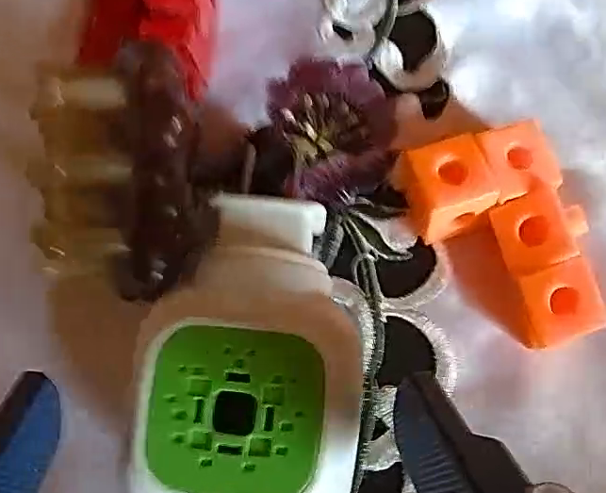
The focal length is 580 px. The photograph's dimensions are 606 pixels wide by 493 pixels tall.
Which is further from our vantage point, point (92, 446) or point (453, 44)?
point (453, 44)

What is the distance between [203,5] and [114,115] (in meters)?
0.06

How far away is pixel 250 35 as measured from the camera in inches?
7.10

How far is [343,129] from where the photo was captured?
0.17 meters

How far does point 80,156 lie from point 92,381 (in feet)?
0.23

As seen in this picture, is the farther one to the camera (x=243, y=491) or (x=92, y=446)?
(x=92, y=446)

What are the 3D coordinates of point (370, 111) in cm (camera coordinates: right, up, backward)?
(2.1, 4.0, -17.1)

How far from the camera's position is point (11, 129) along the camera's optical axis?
6.82 inches

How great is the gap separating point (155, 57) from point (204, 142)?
0.06 metres

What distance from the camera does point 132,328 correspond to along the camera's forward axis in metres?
0.16

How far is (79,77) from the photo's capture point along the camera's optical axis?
0.12 meters

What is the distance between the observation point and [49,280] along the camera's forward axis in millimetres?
160

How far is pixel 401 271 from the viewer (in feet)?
0.52

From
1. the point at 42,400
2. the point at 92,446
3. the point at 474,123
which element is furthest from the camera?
the point at 474,123

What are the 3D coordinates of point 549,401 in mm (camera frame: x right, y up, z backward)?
(70, -43, -149)

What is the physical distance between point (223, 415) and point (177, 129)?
58 mm

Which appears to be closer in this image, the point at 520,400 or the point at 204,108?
the point at 520,400

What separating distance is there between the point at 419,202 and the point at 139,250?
7.4 cm

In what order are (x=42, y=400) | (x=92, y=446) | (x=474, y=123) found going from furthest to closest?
1. (x=474, y=123)
2. (x=92, y=446)
3. (x=42, y=400)

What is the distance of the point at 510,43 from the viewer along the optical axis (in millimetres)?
178

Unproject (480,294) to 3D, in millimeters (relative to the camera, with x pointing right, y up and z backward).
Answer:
(50, -14, -157)

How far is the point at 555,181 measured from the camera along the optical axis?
0.14 m

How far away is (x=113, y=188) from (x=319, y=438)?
0.217 ft
